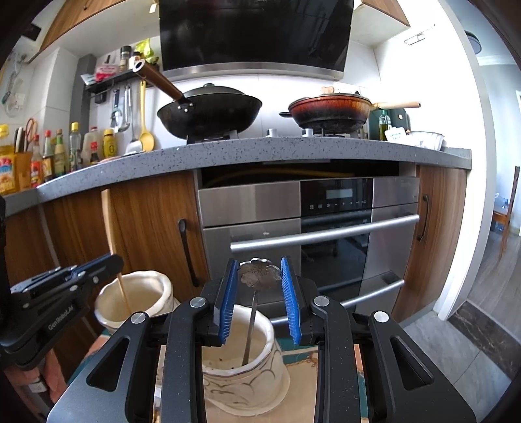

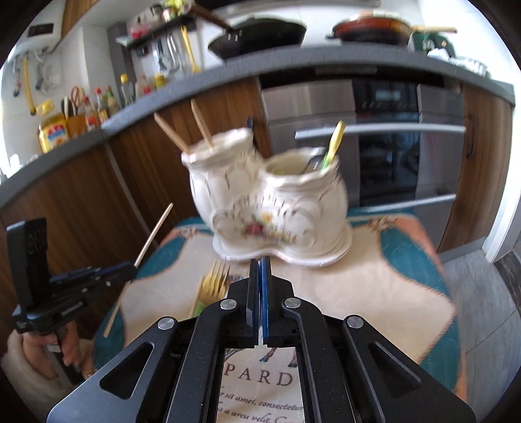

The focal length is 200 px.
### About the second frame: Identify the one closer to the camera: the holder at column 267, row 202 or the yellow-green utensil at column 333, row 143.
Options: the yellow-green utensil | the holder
the yellow-green utensil

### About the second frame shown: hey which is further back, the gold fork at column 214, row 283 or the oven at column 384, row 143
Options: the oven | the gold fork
the oven

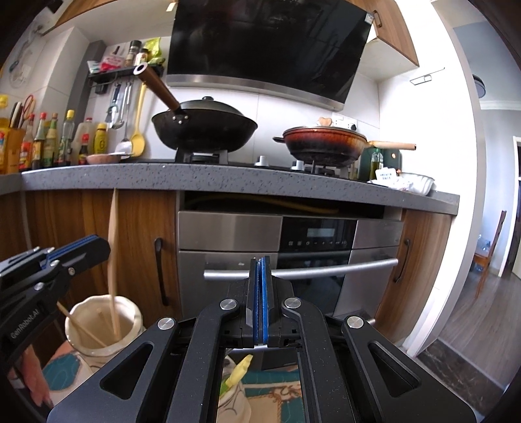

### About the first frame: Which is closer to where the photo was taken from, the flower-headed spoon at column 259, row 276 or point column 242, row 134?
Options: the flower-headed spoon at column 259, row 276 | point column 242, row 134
the flower-headed spoon at column 259, row 276

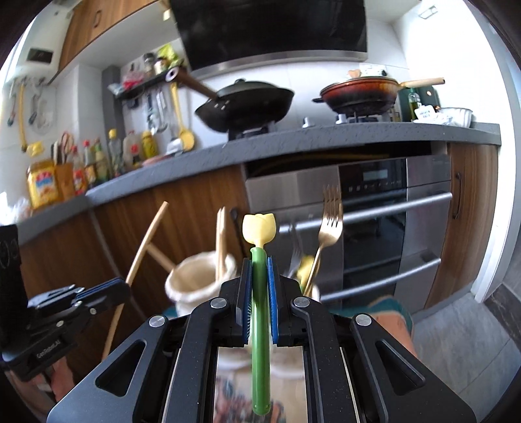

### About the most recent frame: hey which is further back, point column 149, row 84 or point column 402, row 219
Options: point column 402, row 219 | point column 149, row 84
point column 149, row 84

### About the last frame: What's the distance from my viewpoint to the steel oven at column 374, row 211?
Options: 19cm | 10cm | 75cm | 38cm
38cm

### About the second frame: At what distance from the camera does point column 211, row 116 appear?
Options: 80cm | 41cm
41cm

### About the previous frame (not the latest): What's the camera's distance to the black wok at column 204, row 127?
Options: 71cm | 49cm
49cm

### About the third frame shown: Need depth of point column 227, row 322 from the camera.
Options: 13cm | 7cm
7cm

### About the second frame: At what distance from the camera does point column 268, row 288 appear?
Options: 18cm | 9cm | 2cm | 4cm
9cm

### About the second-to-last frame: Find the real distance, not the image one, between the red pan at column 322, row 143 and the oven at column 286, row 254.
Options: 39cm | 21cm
39cm

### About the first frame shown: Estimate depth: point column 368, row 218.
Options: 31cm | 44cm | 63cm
44cm

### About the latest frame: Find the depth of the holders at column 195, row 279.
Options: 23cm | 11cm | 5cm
23cm

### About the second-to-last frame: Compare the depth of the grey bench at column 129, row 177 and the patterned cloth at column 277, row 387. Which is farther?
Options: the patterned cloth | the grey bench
the grey bench

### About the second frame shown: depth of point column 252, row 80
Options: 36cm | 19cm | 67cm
36cm

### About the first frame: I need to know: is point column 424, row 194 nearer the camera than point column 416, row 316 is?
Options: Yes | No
Yes

